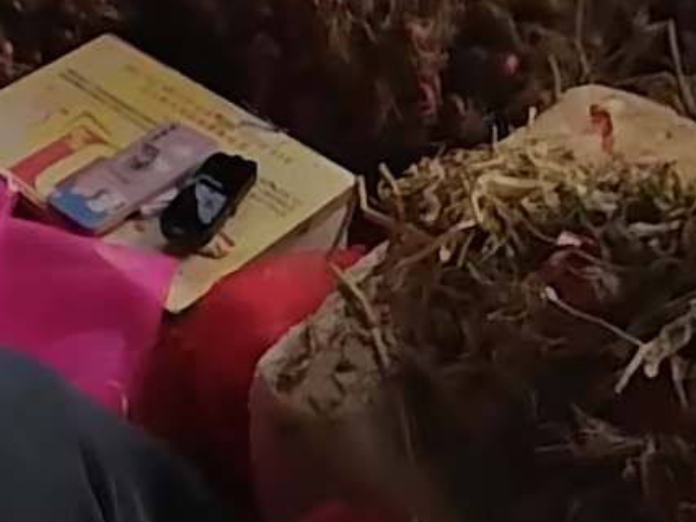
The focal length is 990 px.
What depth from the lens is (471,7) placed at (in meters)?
1.111

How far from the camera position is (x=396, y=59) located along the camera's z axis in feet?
3.429

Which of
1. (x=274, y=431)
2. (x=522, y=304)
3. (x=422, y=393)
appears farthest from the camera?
(x=274, y=431)

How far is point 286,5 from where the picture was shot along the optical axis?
1139mm

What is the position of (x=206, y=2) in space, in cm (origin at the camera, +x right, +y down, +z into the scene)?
(-17.3, -31.3, 119.6)

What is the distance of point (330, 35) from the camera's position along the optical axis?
1072 millimetres

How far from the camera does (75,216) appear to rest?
91.8 centimetres

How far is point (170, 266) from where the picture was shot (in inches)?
33.39

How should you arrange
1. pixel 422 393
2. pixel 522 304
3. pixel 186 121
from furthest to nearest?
pixel 186 121 → pixel 422 393 → pixel 522 304

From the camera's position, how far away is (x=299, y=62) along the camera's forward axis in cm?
118.8

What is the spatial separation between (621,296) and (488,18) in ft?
2.125

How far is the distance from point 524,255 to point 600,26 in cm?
72.6

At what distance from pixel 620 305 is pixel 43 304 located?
1.648ft

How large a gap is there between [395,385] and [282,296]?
0.195m

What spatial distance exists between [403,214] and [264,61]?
684mm

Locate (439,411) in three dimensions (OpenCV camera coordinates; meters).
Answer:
(0.052, 0.089, 0.595)

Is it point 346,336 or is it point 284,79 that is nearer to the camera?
point 346,336

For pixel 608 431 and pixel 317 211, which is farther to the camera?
pixel 317 211

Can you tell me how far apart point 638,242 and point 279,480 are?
0.281 meters

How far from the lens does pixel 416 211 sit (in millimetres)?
559

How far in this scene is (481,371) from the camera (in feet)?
1.762

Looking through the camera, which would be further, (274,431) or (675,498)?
(274,431)

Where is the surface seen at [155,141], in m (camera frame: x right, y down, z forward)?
(-0.192, -0.120, 0.973)
